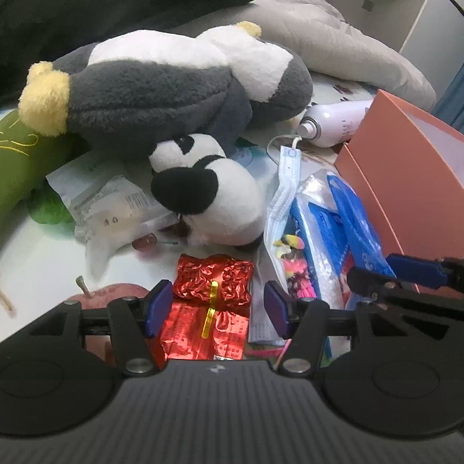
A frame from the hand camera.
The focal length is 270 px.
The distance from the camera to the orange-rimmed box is 7.0in.
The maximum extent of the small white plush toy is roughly 3.8in.
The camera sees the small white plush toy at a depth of 6.0in.
